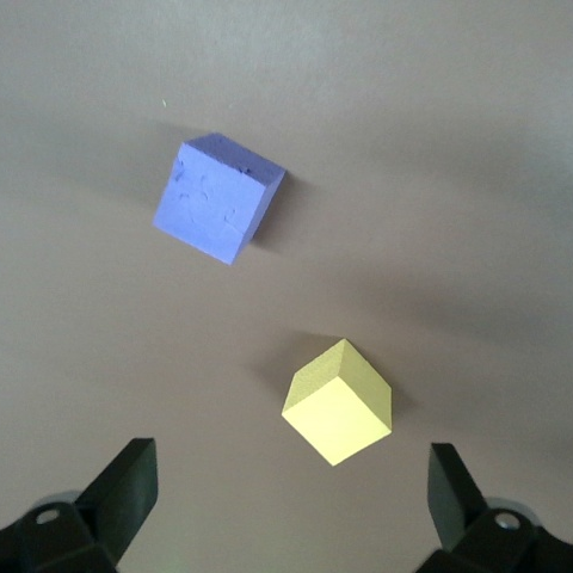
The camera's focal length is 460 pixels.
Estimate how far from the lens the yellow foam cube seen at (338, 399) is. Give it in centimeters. approx. 34.6 centimeters
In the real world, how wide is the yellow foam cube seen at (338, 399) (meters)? approx. 0.085 meters
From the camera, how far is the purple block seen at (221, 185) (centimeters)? approx. 29.1 centimeters
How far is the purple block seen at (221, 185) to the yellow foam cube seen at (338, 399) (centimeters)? approx. 17.4 centimeters
